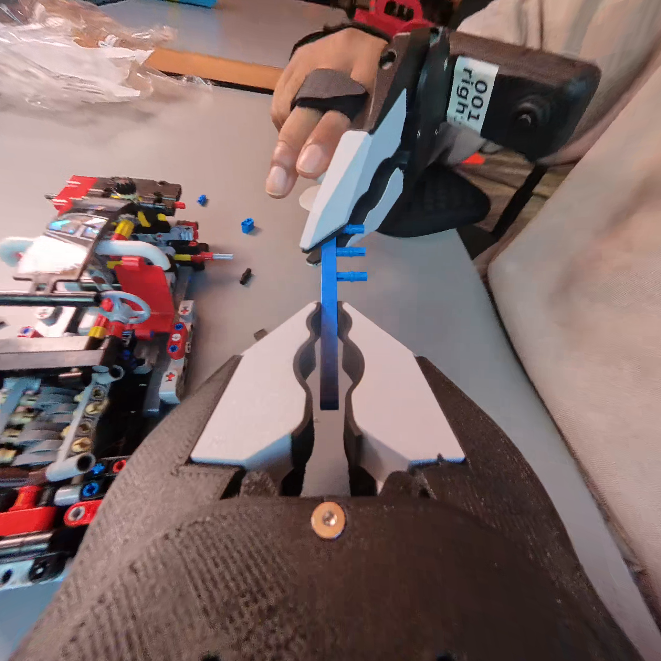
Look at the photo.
Tell me the distance between the camera and the long blue beam at [329, 286].
A) 5.6 inches B) 30.4 inches C) 17.3 inches D) 9.8 inches
A)
Tell me the distance between the long blue beam at [329, 286] and the loose blue connector at [247, 226].
A) 16.5 inches B) 6.4 inches C) 10.2 inches
B)
So how far away from us is the small black pin at [245, 276] in this picture?
A) 8.9 inches B) 15.6 inches
A)
